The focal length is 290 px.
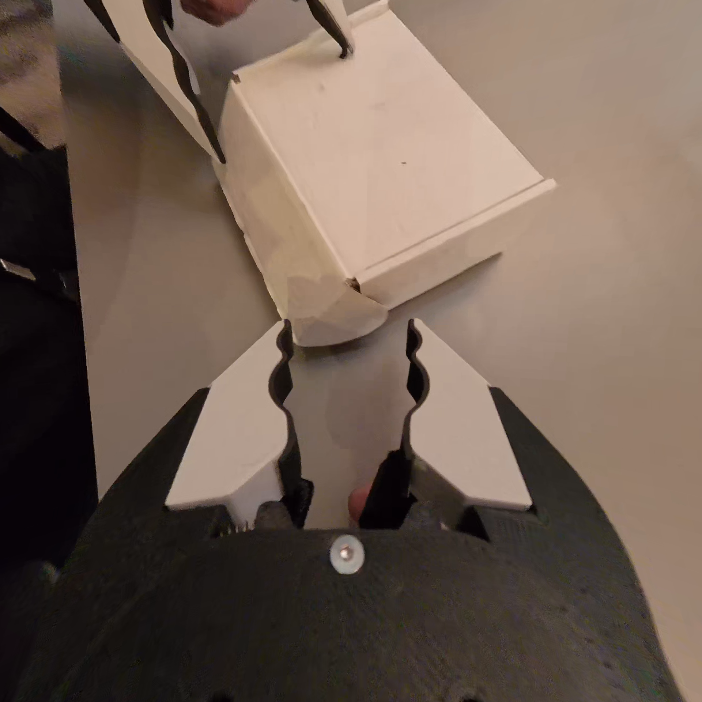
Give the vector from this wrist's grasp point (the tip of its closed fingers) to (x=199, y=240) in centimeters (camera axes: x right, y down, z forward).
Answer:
(-10.8, -6.3, 5.5)

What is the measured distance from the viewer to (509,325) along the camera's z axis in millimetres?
176

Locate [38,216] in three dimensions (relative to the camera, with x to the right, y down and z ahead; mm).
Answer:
(-214, -92, 202)

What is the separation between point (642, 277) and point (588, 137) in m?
0.108

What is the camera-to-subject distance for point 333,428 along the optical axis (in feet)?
0.553

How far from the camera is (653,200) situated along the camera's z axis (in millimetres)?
189

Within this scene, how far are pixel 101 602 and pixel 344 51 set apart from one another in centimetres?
24.2

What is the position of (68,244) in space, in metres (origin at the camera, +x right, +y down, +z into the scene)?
(-0.207, -0.078, 0.215)

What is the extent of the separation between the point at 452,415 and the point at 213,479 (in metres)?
0.062

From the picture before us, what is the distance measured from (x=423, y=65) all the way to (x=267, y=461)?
0.216 m

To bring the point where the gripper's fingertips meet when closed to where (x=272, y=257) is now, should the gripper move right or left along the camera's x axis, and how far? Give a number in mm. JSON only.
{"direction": "left", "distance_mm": 46}

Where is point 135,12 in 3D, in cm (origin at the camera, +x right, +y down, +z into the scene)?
(-10.8, -16.9, 14.7)

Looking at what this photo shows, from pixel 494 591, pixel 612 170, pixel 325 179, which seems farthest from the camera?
pixel 612 170

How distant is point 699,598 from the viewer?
5.37 inches

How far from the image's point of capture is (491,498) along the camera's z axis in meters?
0.062

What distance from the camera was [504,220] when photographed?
14.4 centimetres

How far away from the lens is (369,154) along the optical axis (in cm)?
15.0

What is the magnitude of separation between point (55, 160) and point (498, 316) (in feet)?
1.444

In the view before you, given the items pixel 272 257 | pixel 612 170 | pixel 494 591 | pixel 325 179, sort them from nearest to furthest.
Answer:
pixel 494 591, pixel 325 179, pixel 272 257, pixel 612 170

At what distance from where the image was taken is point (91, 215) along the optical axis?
0.220 meters

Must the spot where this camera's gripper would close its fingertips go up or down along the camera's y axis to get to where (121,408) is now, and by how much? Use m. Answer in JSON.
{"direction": "down", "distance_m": 0.050}

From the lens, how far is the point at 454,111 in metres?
0.154

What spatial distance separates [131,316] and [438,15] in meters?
0.340

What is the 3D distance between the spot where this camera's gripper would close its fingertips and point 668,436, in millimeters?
177

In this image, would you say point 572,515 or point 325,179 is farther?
point 325,179

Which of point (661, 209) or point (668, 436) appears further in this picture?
point (661, 209)
